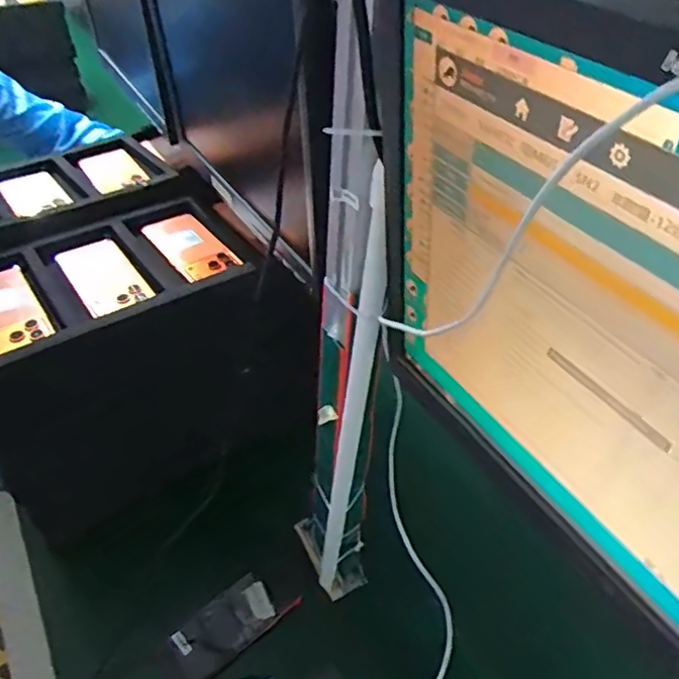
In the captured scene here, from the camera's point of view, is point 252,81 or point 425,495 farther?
point 252,81

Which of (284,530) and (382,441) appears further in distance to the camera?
(284,530)

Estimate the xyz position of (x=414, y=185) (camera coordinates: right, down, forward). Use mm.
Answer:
(46, -94, 365)

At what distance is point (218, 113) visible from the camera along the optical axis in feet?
3.512

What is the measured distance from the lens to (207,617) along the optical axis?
2.480 feet

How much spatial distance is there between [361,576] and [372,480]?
140 millimetres

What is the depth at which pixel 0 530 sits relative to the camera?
160.0 cm

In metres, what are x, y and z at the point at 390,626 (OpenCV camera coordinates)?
(0.068, 0.385, 0.800)

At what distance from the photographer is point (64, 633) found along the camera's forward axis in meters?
0.696

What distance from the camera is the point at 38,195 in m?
0.988

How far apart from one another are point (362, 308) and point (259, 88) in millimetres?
740

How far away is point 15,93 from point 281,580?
3.248ft

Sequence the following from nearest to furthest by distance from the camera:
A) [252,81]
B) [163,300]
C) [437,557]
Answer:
[437,557]
[163,300]
[252,81]

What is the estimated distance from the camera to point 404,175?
370 millimetres

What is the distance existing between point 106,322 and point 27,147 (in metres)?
0.677

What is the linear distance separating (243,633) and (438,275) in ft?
1.879

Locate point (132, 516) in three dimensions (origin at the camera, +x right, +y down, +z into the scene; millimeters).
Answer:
(-253, 217, 732)

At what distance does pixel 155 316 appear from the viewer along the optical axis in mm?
690

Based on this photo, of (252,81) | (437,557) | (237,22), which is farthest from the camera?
(252,81)

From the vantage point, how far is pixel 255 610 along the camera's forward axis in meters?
0.757

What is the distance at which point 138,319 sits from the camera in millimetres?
680

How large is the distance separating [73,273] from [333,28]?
0.594 metres

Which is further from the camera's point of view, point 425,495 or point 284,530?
point 284,530
